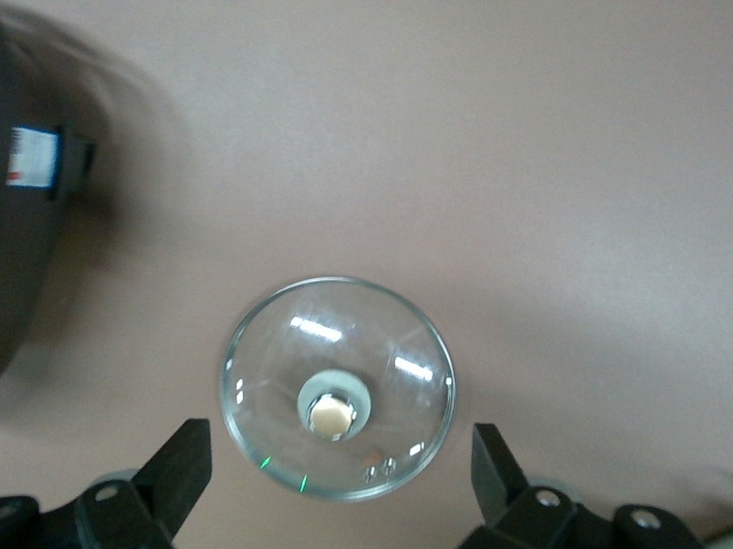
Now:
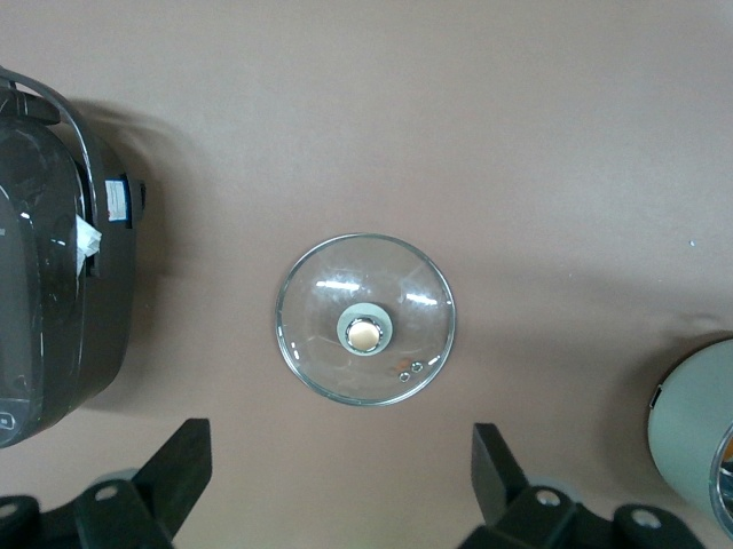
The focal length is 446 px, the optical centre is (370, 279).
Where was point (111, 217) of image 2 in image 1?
[20, 181]
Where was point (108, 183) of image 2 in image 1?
[27, 133]
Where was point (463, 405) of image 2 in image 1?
[433, 521]
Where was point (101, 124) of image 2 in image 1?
[58, 52]
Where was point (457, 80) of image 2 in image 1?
[532, 118]
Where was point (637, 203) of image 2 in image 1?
[714, 328]
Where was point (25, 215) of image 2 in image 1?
out of view
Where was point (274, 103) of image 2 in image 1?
[291, 86]
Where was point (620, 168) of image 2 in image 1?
[705, 281]
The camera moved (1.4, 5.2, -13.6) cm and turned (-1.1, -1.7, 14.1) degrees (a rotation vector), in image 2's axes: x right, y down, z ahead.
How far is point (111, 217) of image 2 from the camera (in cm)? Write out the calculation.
Same point in image 1: (20, 181)
Lens distortion: small
Corrected for the turn = (20, 181) rotated by (1.1, 1.7, -14.1) degrees = (26, 259)
Shift in x = 26 - 111 = -85 px
Pixels from centre = 26 - 370 = -344 px
Depth = (focal length * move right - pixels from centre * move ahead) / shift = (446 * 1.4 - (-344) * (-13.6)) / (-85) = (624.4 - 4678.4) / (-85) = -4054 / (-85) = 47.7 cm
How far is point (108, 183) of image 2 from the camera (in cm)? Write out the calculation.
Same point in image 1: (27, 133)
Lens distortion: small
Corrected for the turn = (27, 133) rotated by (1.1, 1.7, -14.1) degrees = (20, 212)
Shift in x = 20 - 108 = -88 px
Pixels from centre = 20 - 370 = -350 px
Depth = (focal length * move right - pixels from centre * move ahead) / shift = (446 * 1.4 - (-350) * (-13.6)) / (-88) = (624.4 - 4760) / (-88) = -4135.6 / (-88) = 47.0 cm
